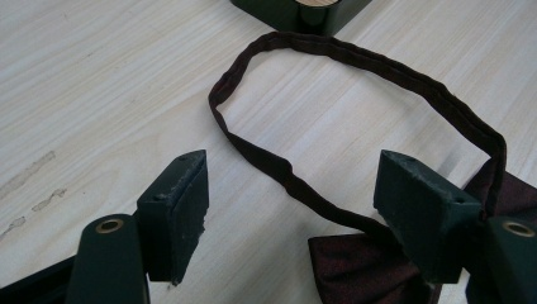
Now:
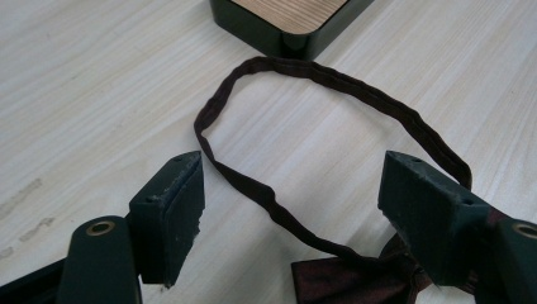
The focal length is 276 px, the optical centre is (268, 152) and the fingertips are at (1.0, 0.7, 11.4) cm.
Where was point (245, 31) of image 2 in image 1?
[261, 9]
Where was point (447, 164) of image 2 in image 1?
[478, 136]
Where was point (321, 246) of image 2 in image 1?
[341, 221]
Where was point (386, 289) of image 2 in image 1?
[404, 270]
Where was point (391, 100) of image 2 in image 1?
[416, 74]
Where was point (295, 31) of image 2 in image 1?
[314, 3]
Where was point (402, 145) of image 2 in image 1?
[425, 122]
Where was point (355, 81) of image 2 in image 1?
[376, 56]
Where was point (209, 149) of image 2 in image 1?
[224, 124]
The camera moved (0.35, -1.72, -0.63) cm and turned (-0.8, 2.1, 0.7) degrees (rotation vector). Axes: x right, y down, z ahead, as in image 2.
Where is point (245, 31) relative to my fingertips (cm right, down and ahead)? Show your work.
Match in image 1: (261, 9)
Lens distortion: small
Corrected for the turn = (261, 9) rotated by (0.8, -2.1, -0.7) degrees = (249, 4)
Disparity in y = 4 - 31 = -27 px
Pixels from centre = 4 - 152 = -148 px
Depth = (focal length * move down - pixels from centre * move ahead) / disparity = (276 * (-1.72) - (-148) * (-0.63)) / (-27) = (-474.72 - 93.24) / (-27) = -567.96 / (-27) = 21.0 cm
Right of the camera = (x - centre x) * depth / focal length = (245 - 268) * 21.0 / 276 = -1.8 cm
Down from the camera = (y - centre y) * depth / focal length = (31 - 152) * 21.0 / 276 = -9.2 cm
Offset = (right, down, depth) - fingertips = (-1.8, -9.2, 21.0) - (1.0, 0.7, 11.4) = (-2.8, -9.9, 9.6) cm
Would the fingertips close on that exact spot? no
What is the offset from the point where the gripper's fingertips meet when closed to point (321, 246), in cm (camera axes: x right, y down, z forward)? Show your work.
Match in image 1: (341, 221)
Lens distortion: small
Corrected for the turn = (341, 221) rotated by (0.8, -2.1, -0.7) degrees = (331, 215)
Disparity in y = 215 - 246 = -31 px
Pixels from centre = 215 - 152 = 63 px
Depth = (focal length * move down - pixels from centre * move ahead) / disparity = (276 * (-1.72) - 63 * (-0.63)) / (-31) = (-474.72 - (-39.69)) / (-31) = -435.03 / (-31) = 14.0 cm
Right of the camera = (x - centre x) * depth / focal length = (321 - 268) * 14.0 / 276 = 2.7 cm
Down from the camera = (y - centre y) * depth / focal length = (246 - 152) * 14.0 / 276 = 4.8 cm
Offset = (right, down, depth) - fingertips = (2.7, 4.8, 14.0) - (1.0, 0.7, 11.4) = (1.7, 4.1, 2.6) cm
Would the fingertips close on that exact spot? no
